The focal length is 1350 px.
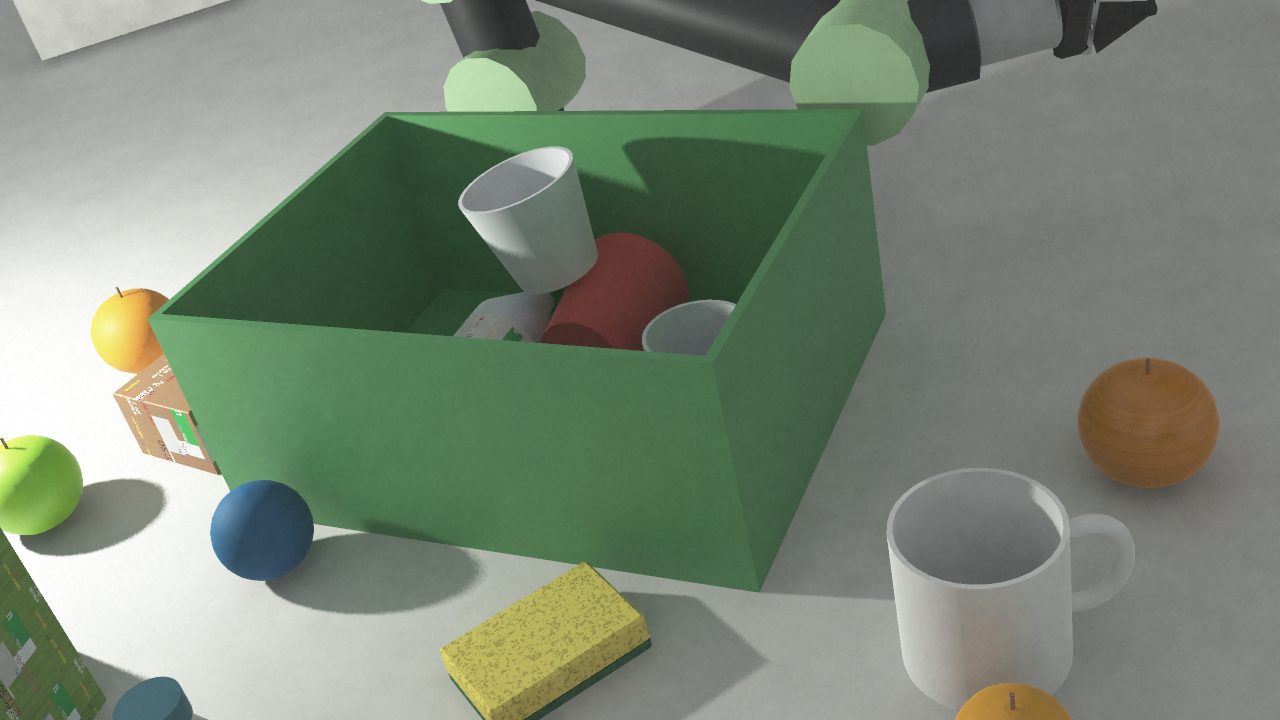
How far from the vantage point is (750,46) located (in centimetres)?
100.1

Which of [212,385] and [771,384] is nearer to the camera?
[771,384]

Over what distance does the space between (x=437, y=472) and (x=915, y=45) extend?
1.431ft

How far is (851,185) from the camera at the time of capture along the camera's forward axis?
3.024ft

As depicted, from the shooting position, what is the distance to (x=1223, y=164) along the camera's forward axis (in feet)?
3.629

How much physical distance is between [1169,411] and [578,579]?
1.172 feet

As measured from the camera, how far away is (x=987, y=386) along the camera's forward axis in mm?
930

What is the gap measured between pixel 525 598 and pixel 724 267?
0.350 m

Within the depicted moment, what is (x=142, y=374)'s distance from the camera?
1.052 metres

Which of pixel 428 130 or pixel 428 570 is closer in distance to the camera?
pixel 428 570

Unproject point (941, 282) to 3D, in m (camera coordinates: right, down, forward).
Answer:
(0.233, -0.060, 1.046)

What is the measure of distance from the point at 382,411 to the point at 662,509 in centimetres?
19.0

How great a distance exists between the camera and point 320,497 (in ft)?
3.054

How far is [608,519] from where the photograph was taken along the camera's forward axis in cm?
82.6

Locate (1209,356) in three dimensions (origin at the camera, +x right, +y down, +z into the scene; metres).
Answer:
(0.382, -0.002, 0.909)

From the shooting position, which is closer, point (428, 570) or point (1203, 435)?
point (1203, 435)

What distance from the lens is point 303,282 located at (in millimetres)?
1016
